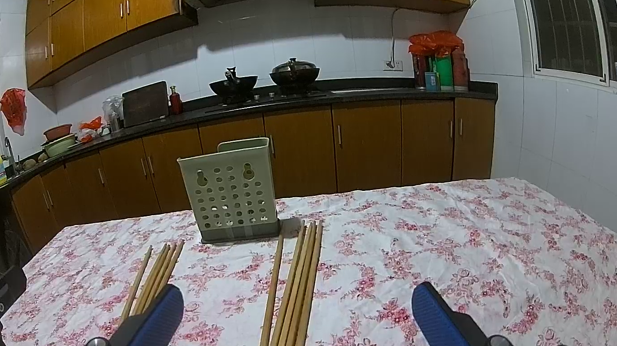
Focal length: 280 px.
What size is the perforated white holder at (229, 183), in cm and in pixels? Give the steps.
Physical size ≈ 15.6 cm
Edges: (222, 143), (234, 240)
Size in the image = √((234 − 222)² + (240 − 143)²) = 98 px
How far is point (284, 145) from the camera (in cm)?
153.5
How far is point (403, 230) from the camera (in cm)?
41.0
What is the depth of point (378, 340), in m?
0.233
